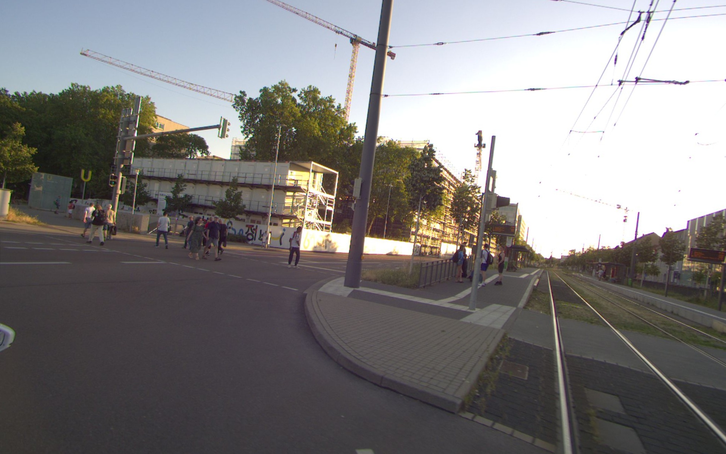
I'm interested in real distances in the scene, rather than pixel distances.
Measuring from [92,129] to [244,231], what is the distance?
57998 mm

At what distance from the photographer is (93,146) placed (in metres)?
74.0

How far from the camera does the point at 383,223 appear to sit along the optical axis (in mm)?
65528

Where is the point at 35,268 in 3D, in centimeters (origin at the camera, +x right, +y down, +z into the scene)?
(-742, 68, 841)

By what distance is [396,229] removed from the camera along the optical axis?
77.4 meters

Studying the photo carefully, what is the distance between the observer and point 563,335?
8509mm

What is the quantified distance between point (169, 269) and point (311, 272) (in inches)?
240

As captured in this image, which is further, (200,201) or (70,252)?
(200,201)

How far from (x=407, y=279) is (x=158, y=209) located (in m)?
42.4

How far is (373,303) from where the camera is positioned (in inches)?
361

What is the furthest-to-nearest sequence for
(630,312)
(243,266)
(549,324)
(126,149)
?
(126,149), (630,312), (243,266), (549,324)

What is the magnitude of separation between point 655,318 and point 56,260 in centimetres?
2109

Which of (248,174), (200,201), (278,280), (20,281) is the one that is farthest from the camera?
(200,201)

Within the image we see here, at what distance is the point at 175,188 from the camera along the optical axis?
4216cm

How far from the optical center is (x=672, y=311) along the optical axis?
60.2 ft

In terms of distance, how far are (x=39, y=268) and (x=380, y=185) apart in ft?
179

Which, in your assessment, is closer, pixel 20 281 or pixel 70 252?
pixel 20 281

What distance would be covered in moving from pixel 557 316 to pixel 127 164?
2106 centimetres

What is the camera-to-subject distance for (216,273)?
11501mm

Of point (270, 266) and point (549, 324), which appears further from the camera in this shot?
point (270, 266)

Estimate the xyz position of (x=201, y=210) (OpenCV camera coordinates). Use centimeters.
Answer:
(-1980, -318, 4537)

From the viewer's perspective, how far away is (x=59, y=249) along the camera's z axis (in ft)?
42.7

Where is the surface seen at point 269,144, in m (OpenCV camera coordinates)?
(-13.10, -12.28, 51.61)
